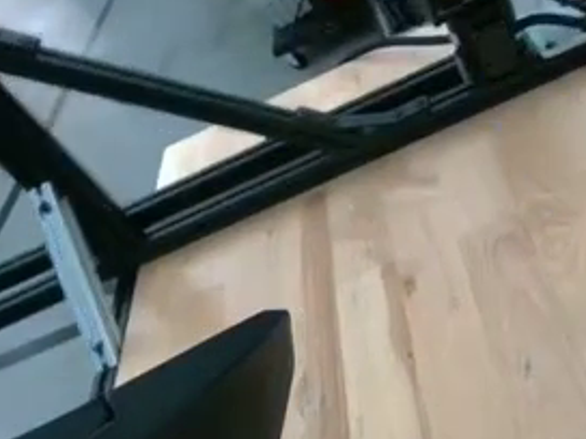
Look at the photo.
Estimate the distance between the camera and the spot at pixel x=46, y=351. I need it in centimetres.
220.4 cm

How far does the camera sit from the spot at pixel x=507, y=95 in centimetres?
54.9 cm

How much distance separates the camera from the spot at pixel x=117, y=76 in centimetres?
54.7 cm

For this image, determine the depth of the spot at pixel x=317, y=358. I need it in centimetres.
46.2 cm

Tell me the distance between the camera and the spot at pixel x=511, y=414. I need it in centimetres.
35.6 cm

Please tell me the depth of the spot at pixel x=311, y=328 as seen from the camera. I need it in centimetres.
48.5 cm

